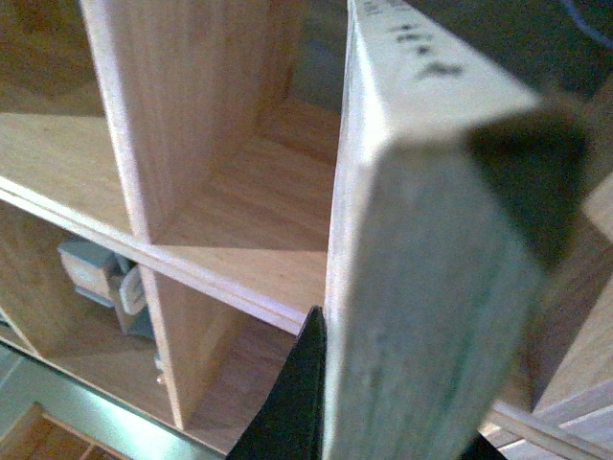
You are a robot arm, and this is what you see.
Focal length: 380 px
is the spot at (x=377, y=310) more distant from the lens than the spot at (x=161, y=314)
nope
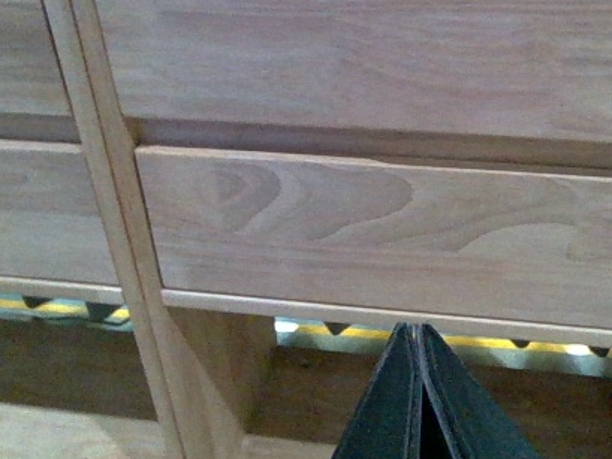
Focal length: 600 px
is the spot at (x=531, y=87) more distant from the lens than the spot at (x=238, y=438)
nope
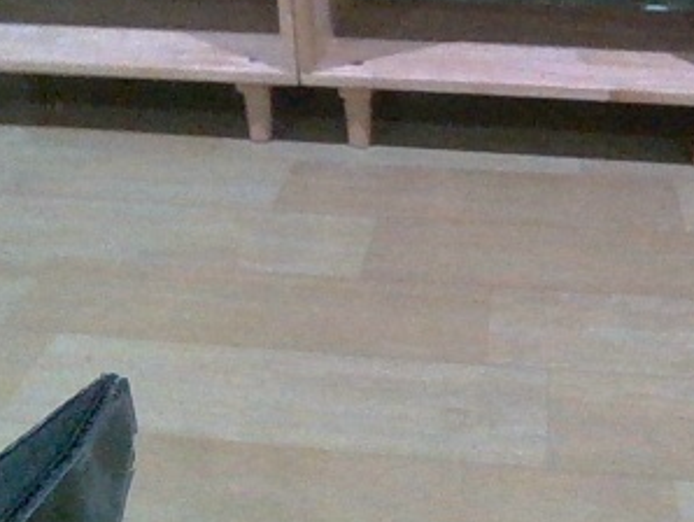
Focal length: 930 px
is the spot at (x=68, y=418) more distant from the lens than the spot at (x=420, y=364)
nope
